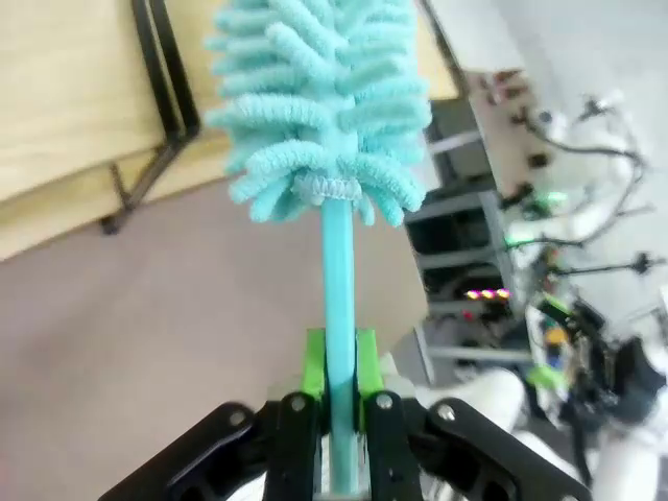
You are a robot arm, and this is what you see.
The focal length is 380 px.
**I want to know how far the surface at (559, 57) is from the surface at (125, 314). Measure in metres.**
3.193 metres

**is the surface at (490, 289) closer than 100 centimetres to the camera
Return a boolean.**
False

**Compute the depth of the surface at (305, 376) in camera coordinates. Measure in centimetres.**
11.4 centimetres

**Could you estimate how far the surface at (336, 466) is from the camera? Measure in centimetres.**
11.9 centimetres

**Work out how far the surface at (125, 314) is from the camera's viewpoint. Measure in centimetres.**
48.2 centimetres

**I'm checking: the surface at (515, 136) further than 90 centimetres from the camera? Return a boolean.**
True

